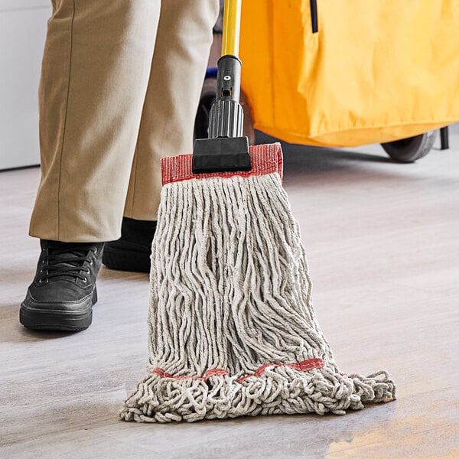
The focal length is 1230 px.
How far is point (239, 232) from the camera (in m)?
1.530
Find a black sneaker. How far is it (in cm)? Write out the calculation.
Pixel: (63, 287)
Edge pixels: (43, 329), (83, 242)
Size in pixels = sqrt((83 - 43)**2 + (329 - 242)**2) = 96 px
True size ~ 14.3 cm
Distance from the camera = focal length * true size / size in pixels = 1230 * 14.3 / 96 = 183.2 cm
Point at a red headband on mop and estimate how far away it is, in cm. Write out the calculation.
Pixel: (257, 158)
Edge pixels: (162, 172), (281, 158)
Size in pixels = sqrt((281 - 162)**2 + (172 - 158)**2) = 120 px
True size ~ 15.3 cm
Distance from the camera = focal length * true size / size in pixels = 1230 * 15.3 / 120 = 156.8 cm
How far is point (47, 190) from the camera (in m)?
1.876
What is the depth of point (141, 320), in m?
1.840
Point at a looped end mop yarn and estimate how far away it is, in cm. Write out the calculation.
Pixel: (236, 304)
Edge pixels: (190, 155), (262, 412)
Size in pixels = sqrt((262 - 190)**2 + (412 - 155)**2) = 267 px
True size ~ 32.6 cm
Distance from the camera = focal length * true size / size in pixels = 1230 * 32.6 / 267 = 150.2 cm
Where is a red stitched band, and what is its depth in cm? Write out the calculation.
Pixel: (257, 372)
Edge pixels: (153, 372), (324, 363)
Size in pixels = sqrt((324 - 153)**2 + (372 - 363)**2) = 171 px
True size ~ 20.3 cm
Distance from the camera = focal length * true size / size in pixels = 1230 * 20.3 / 171 = 146.0 cm
